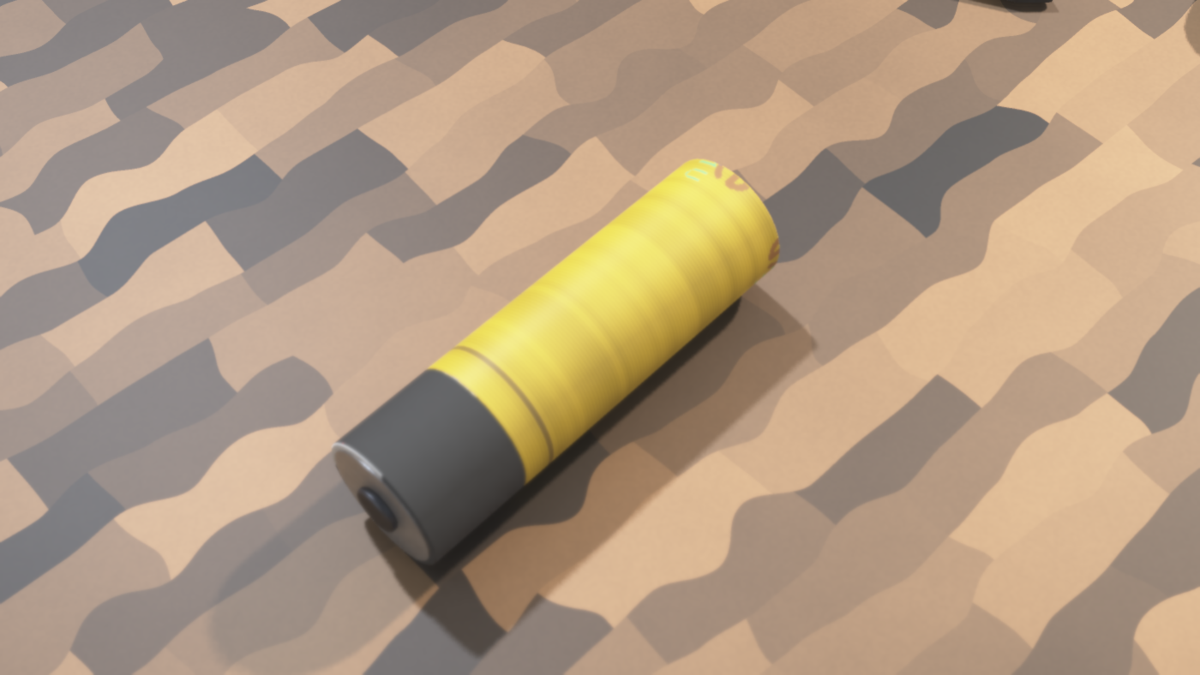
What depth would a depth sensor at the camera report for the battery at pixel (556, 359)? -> 7.8 inches
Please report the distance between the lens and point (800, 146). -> 9.7 inches
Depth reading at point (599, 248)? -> 8.2 inches
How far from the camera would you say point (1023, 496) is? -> 8.2 inches
